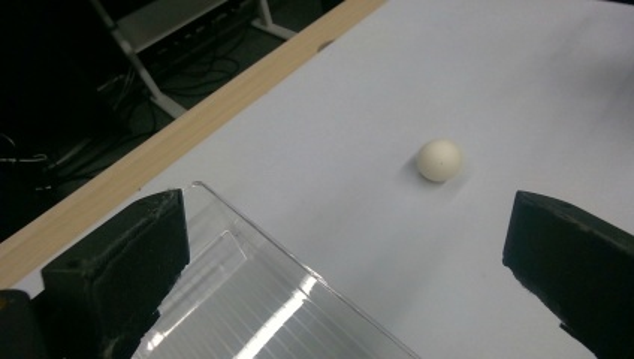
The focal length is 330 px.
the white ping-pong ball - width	4 centimeters
